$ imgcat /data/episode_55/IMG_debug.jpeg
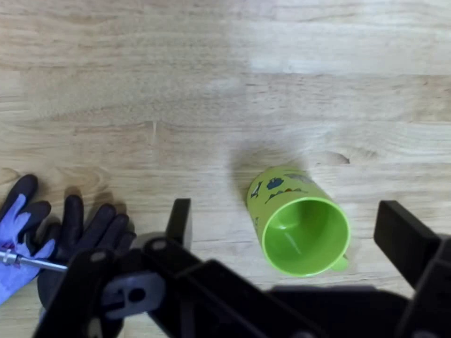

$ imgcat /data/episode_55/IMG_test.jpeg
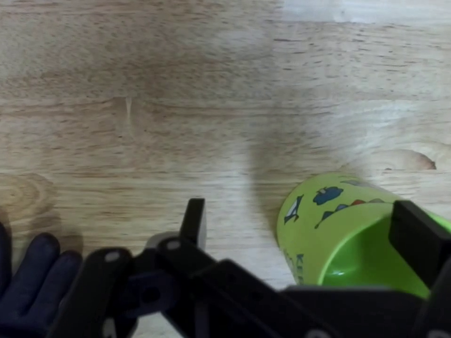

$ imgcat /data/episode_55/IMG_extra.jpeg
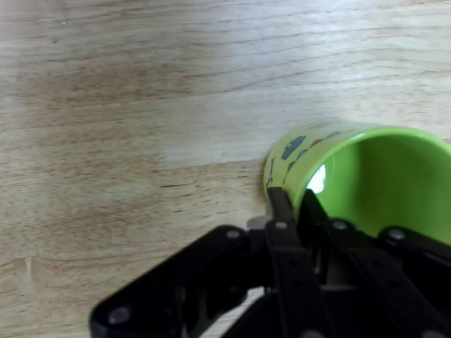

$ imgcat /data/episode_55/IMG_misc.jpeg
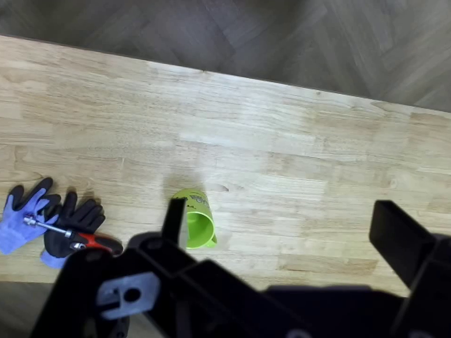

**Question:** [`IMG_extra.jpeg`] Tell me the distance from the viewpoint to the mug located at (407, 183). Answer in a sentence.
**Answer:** The distance between the camera and the mug located at (407, 183) comes out to 8 inches.

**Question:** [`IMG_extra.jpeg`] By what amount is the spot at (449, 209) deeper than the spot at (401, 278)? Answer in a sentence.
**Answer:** From the camera, the spot at (449, 209) is more distant than the spot at (401, 278) by 3 inches.

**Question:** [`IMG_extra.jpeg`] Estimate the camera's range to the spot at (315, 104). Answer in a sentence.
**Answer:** The spot at (315, 104) lies at roughly 10 inches from the camera.

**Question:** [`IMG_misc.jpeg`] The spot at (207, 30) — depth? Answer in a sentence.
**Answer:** Along the camera's viewing axis, the spot at (207, 30) is 50 inches out.

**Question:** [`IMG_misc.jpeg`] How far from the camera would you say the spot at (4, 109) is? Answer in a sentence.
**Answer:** The distance between the lens and the spot at (4, 109) is 24 inches.

